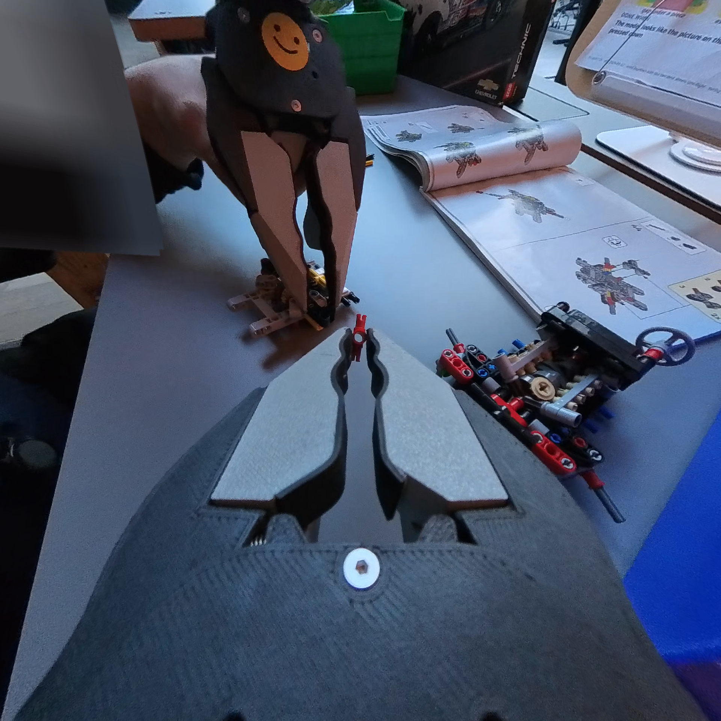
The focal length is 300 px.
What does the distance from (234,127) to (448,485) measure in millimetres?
198

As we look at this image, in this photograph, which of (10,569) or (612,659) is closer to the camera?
(612,659)

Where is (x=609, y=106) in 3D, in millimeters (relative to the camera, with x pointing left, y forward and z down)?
(-283, 344, -289)

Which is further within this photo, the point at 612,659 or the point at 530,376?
the point at 530,376

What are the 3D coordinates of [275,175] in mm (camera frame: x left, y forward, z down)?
(49, 174, -106)

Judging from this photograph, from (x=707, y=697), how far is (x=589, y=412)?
0.116m

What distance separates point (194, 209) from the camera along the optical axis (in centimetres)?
34.1

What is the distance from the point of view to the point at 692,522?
4.99 inches

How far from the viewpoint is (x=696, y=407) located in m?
0.189

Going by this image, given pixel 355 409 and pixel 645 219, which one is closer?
pixel 355 409

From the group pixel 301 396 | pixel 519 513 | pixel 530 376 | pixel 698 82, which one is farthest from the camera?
pixel 698 82

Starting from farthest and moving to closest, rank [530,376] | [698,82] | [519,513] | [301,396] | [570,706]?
[698,82] → [530,376] → [301,396] → [519,513] → [570,706]

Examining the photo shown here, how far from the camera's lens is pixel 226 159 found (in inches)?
6.32

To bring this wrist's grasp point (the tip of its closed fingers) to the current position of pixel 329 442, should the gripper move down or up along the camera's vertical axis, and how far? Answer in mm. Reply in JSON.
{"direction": "down", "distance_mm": 35}

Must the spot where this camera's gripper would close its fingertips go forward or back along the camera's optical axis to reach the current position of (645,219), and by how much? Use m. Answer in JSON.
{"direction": "forward", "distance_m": 0.147}

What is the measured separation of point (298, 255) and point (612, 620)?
0.190m

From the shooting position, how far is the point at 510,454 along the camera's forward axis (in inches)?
2.94

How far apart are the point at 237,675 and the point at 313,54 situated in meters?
0.254

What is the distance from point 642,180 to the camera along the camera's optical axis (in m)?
0.357

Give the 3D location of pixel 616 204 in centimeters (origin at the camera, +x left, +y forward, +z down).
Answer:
(-26.7, 31.6, -16.3)

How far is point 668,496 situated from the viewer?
0.527 ft

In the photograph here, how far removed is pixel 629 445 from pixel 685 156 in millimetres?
436

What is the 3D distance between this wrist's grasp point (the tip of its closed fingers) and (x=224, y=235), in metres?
0.240

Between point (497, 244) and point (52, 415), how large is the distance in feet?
1.388

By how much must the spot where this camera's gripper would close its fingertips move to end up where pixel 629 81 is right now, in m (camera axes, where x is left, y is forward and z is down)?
(-0.281, 0.163, -0.277)

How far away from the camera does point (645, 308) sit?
9.14 inches

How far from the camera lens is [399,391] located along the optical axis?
95 mm
